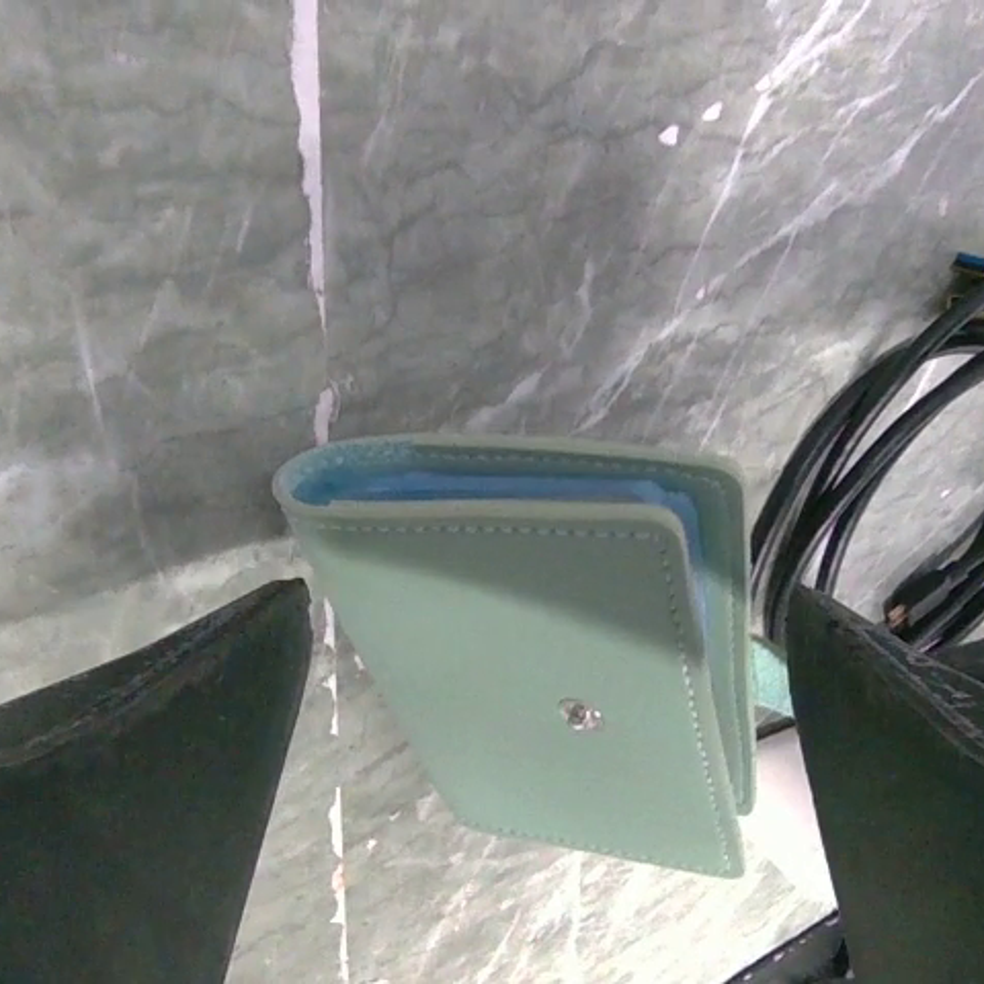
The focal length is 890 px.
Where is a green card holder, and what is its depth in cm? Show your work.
Location: (536, 677)
Opposite edges: (355, 647), (750, 663)
Apparent span = √((750 - 355)² + (663 - 647)²) = 395 px
Actual span ≈ 7.0 cm
Depth = focal length · actual span / apparent span = 890 · 7.0 / 395 = 15.8 cm
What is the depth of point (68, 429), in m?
0.134
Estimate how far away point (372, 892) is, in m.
0.229
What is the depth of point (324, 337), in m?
0.150
